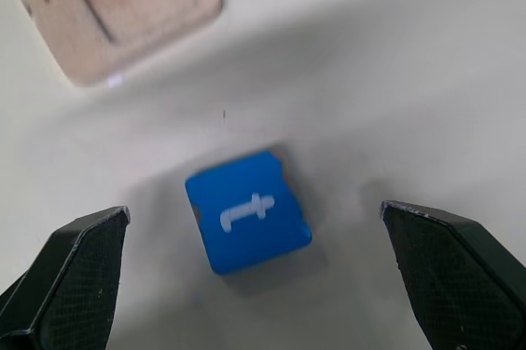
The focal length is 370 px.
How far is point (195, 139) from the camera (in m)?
0.132
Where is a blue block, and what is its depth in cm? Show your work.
Location: (245, 206)
Endpoints: (230, 163), (265, 260)
Apparent span = √((265 − 230)² + (260 − 163)²) = 103 px
True span ≈ 3.1 cm
Depth = focal length × true span / apparent span = 370 × 3.1 / 103 = 11.1 cm
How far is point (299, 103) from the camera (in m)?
0.135
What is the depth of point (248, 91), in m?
0.136
